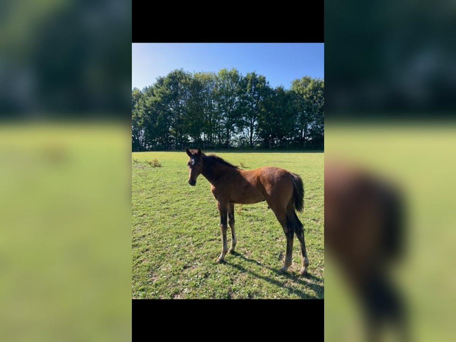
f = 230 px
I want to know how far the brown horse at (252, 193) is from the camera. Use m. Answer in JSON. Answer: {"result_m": 2.6}
